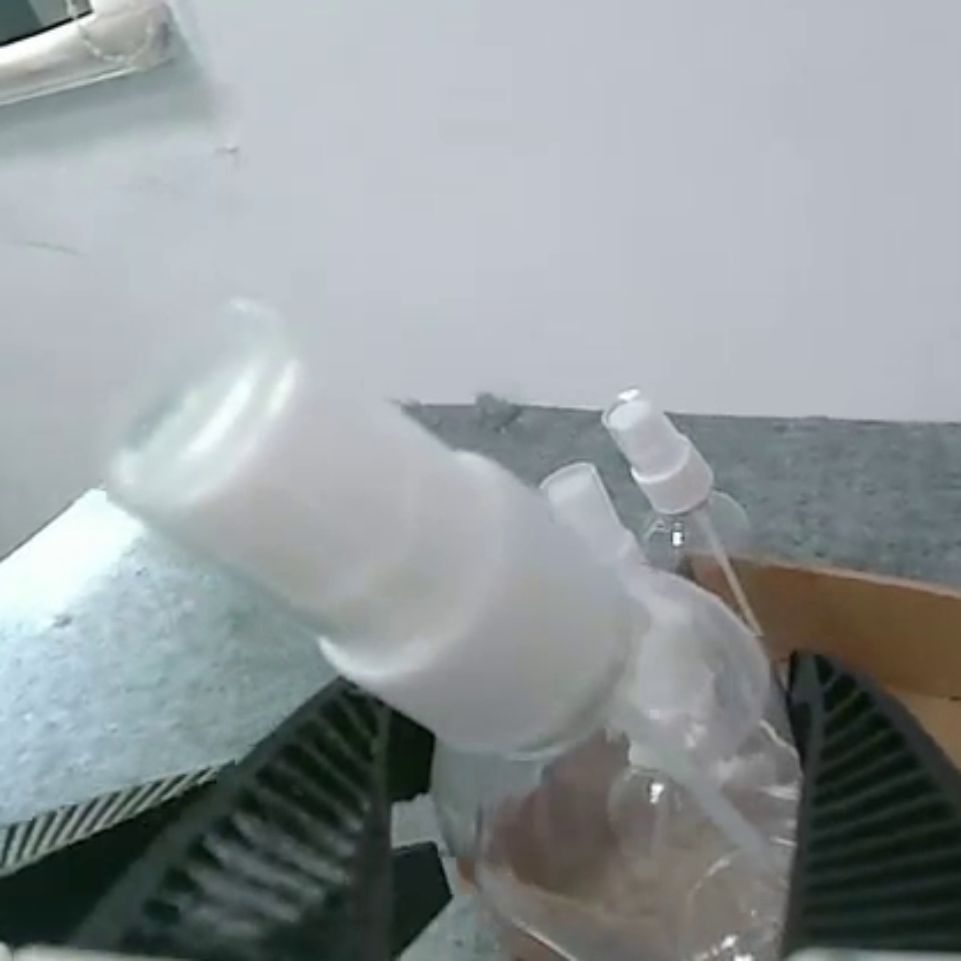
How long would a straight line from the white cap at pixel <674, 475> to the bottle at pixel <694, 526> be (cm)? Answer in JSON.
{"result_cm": 2.7}
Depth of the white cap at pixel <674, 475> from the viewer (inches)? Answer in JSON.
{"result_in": 13.1}
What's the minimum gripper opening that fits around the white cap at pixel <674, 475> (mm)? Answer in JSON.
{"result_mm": 19}
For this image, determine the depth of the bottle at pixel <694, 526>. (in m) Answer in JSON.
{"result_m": 0.352}
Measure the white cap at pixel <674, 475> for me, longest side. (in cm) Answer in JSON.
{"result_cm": 4.5}
